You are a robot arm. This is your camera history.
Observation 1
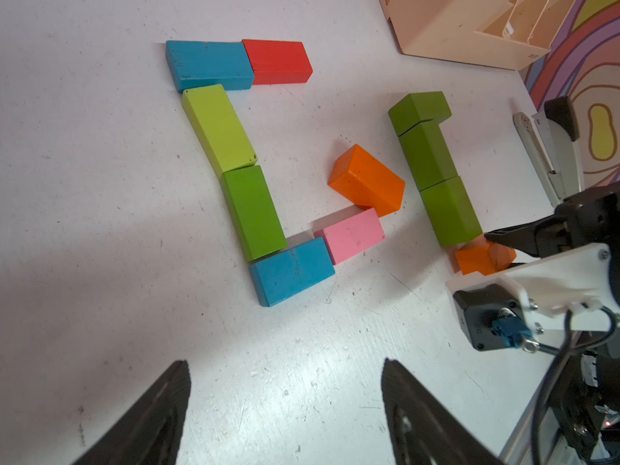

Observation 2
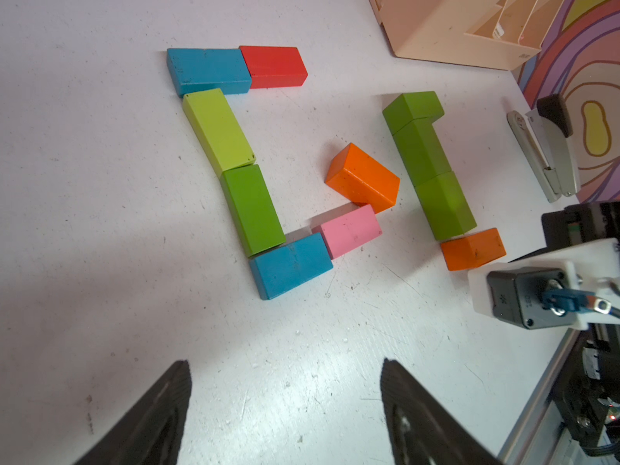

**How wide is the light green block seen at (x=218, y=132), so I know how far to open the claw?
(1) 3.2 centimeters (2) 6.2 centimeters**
1

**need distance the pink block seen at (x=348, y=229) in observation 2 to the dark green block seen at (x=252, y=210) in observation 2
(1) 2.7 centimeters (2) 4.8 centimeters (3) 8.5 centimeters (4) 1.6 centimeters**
3

